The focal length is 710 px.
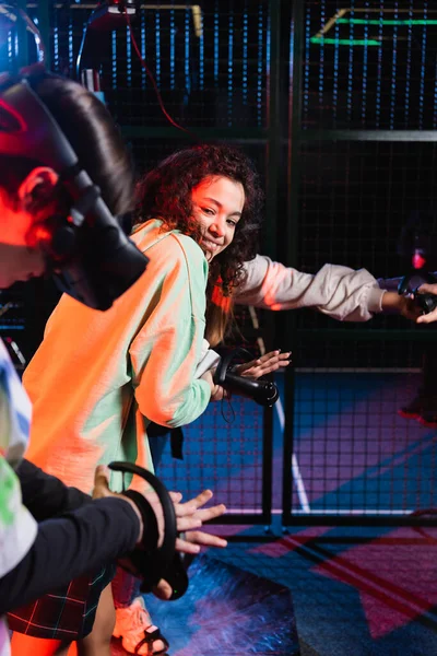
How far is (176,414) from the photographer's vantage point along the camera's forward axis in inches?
74.4

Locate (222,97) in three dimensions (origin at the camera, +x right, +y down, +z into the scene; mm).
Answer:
(37, -2254, 6922)

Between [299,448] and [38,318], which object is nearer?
[38,318]

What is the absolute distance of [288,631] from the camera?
3.02 metres

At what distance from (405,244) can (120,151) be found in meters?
4.04

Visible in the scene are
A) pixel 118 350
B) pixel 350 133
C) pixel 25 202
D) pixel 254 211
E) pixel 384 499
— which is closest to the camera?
pixel 25 202

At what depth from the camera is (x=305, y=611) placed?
10.8ft

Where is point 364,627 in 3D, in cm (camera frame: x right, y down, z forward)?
(65, 134, 316)

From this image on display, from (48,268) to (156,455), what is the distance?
1.72 meters

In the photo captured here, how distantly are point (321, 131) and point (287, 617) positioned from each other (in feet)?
7.89

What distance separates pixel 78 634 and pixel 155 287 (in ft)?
3.35

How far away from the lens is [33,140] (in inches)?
43.6

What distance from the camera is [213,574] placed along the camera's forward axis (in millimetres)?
3541

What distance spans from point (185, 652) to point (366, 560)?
1.26 meters

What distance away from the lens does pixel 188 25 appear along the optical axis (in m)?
3.91

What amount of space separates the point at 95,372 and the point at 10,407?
33.1 inches

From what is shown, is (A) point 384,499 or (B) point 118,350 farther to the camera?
(A) point 384,499

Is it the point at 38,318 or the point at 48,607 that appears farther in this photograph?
the point at 38,318

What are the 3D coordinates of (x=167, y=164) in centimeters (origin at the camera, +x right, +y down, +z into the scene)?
(-17, -56, 241)

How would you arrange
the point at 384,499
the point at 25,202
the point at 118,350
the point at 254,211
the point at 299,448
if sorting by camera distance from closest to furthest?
the point at 25,202
the point at 118,350
the point at 254,211
the point at 384,499
the point at 299,448

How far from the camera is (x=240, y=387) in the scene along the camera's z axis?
2.34 meters

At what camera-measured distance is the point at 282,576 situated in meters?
3.61

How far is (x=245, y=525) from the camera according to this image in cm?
416
